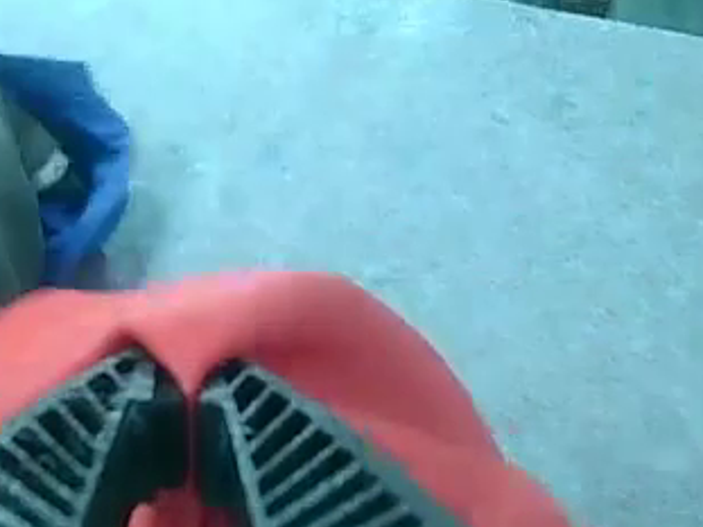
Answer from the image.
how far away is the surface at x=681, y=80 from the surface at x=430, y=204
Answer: 0.117 m.
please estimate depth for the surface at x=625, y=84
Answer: 0.446 m.
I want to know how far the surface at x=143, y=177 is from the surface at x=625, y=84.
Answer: 0.216 m.
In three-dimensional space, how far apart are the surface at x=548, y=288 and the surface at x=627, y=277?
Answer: 0.028 m.
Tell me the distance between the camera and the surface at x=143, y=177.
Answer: 0.468 m.
